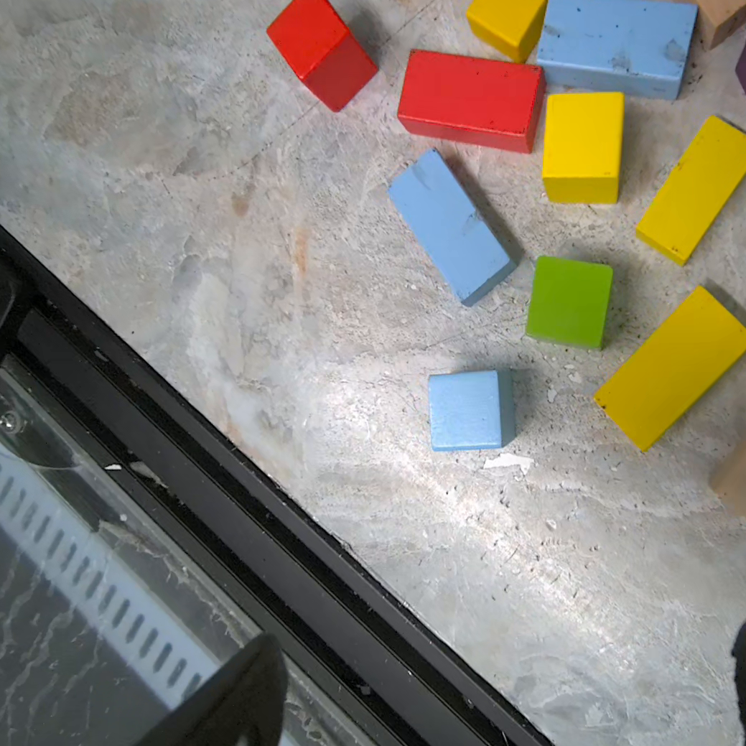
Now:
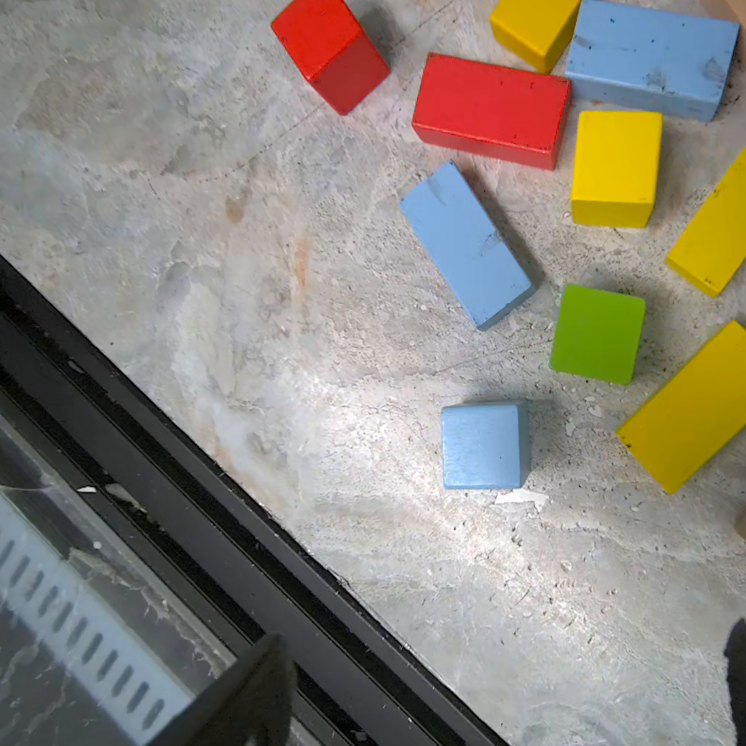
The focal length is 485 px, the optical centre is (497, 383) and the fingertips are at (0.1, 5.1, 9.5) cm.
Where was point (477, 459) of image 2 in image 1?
[461, 422]
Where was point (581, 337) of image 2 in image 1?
[551, 305]
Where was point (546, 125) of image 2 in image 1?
[521, 110]
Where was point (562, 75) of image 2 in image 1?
[535, 63]
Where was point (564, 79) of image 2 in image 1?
[536, 67]
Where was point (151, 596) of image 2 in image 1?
[172, 563]
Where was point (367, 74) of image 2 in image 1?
[356, 72]
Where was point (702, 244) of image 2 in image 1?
[668, 215]
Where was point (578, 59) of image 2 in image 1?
[548, 47]
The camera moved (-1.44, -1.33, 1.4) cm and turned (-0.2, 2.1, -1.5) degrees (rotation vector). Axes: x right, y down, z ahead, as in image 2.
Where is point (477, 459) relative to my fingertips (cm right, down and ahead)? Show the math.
Match in image 1: (461, 422)
Lens distortion: small, but non-square pixels can throw off triangulation
Depth by eye ~ 18.4 cm
Right of the camera ~ -0.8 cm
Down from the camera ~ 2.7 cm
Offset = (right, down, depth) - fingertips = (-0.8, 2.7, 18.4) - (0.1, 5.1, 9.5) = (-0.9, -2.4, 8.9) cm
Would closing now pinch that exact spot? no
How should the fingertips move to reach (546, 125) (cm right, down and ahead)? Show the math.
Match in image 1: (521, 110)
Lens distortion: small
Without the rotation = (521, 110) rotated by (0.2, -2.1, 1.5) degrees = (510, 109)
Parallax in x = 510 - 546 = -36 px
Pixels from centre = 510 - 497 = 13 px
Depth = (focal length * move right - pixels from centre * move ahead) / parallax = (485 * (-1.44) - 13 * 1.4) / (-36) = (-698.4 - 18.2) / (-36) = -716.6 / (-36) = 19.9 cm
Right of the camera ~ 2.0 cm
Down from the camera ~ -9.9 cm
Offset = (right, down, depth) - fingertips = (2.0, -9.9, 19.9) - (0.1, 5.1, 9.5) = (1.9, -15.0, 10.4) cm
Would closing now pinch that exact spot? no
